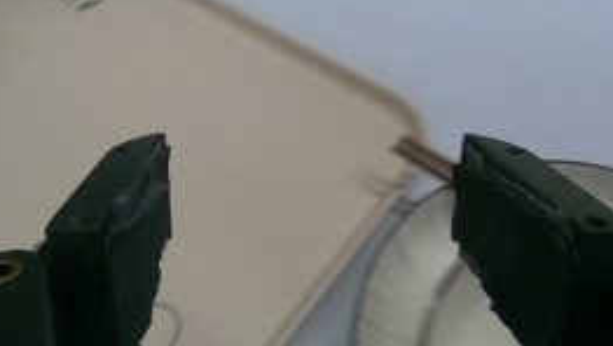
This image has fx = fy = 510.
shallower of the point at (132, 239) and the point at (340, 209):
point at (132, 239)
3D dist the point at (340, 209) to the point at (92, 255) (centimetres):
20
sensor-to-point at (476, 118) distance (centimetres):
29
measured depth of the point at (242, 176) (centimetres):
27
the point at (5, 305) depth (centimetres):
6
